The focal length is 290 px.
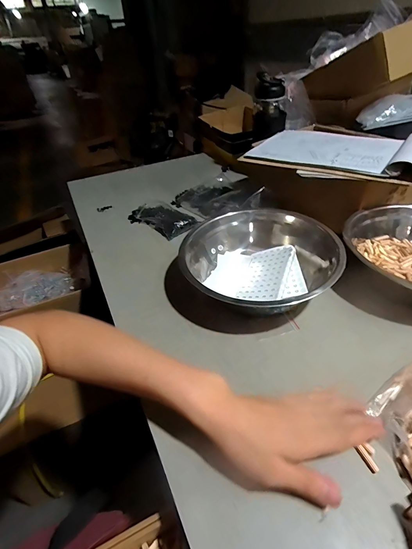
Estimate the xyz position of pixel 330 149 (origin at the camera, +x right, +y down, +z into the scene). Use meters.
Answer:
(0.253, -0.253, 0.590)

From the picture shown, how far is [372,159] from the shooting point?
542 mm

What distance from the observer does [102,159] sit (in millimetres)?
2645

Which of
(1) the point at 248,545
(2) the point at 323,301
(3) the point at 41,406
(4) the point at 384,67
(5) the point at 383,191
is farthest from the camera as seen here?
(3) the point at 41,406

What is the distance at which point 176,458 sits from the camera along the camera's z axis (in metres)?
0.304

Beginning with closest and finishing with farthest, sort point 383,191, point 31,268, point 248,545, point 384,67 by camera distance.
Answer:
point 248,545 < point 383,191 < point 384,67 < point 31,268

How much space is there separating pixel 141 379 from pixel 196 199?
50.9cm

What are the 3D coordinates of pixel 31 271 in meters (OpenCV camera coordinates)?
(-0.585, -0.010, 0.975)

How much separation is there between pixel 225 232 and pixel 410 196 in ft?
1.357

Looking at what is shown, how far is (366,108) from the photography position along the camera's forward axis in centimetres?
70.2

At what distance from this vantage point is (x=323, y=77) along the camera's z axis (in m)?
0.733

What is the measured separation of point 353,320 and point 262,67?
126.9cm

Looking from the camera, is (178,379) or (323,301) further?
(323,301)

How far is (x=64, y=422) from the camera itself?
816 mm

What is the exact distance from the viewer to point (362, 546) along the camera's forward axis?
24.3 centimetres

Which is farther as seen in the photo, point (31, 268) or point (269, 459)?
point (31, 268)

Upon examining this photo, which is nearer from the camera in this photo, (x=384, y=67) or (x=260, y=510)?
(x=260, y=510)

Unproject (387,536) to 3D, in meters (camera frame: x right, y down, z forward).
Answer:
(0.155, 0.223, 0.248)

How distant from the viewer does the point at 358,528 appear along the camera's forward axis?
251mm

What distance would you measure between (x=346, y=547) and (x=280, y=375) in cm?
17.0

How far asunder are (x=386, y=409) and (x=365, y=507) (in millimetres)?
101

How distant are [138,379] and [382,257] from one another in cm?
43.8

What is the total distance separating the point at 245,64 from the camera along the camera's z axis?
49.78 inches
